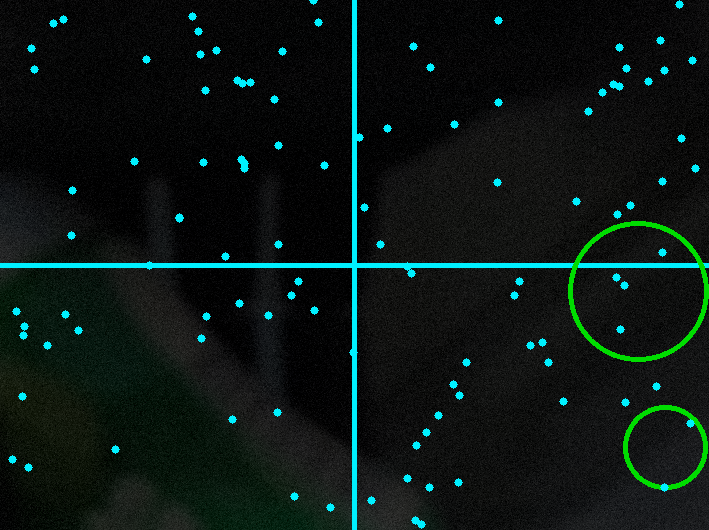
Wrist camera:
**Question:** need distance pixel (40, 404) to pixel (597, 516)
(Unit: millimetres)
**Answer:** 65

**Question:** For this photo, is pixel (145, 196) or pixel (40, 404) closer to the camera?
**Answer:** pixel (40, 404)

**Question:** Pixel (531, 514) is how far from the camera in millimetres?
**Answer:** 94

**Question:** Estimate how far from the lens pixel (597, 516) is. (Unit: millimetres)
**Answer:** 91

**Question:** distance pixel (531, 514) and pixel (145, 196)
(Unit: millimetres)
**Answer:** 63

